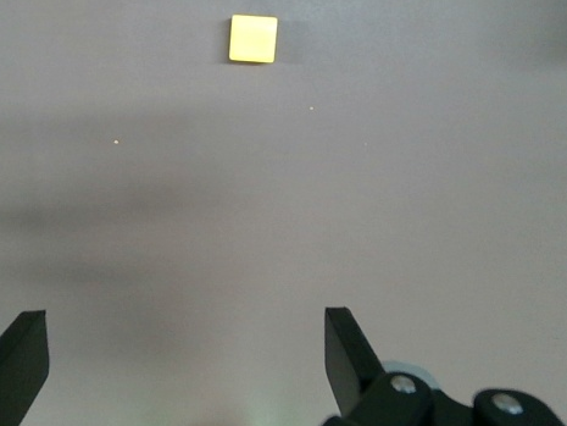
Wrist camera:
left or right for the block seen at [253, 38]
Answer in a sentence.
Aligning the TCP with the block seen at [253, 38] requires a shift to the right.

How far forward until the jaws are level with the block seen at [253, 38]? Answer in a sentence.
The forward offset of the block seen at [253, 38] from the gripper's fingertips along the gripper's axis is 37.8 centimetres.

